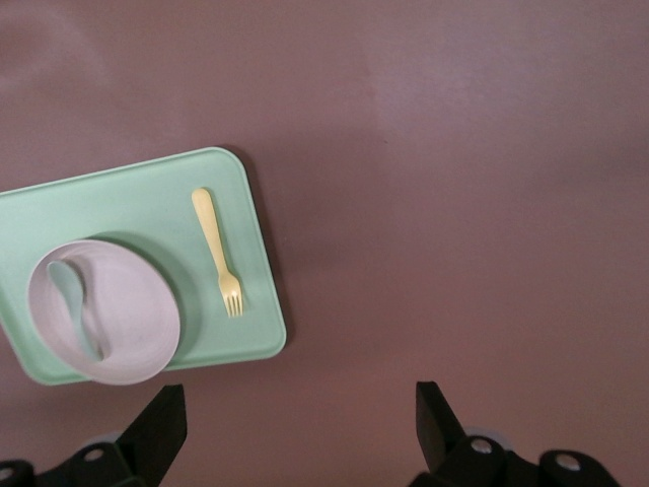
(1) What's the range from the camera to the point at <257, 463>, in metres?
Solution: around 0.572 m
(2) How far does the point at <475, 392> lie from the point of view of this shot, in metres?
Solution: around 0.502 m
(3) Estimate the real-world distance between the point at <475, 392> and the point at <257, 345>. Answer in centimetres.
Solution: around 28.7 cm
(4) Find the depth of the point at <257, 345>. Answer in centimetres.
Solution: around 50.5 cm
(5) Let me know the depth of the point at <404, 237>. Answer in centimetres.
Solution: around 44.7 cm
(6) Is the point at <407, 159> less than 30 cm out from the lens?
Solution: no
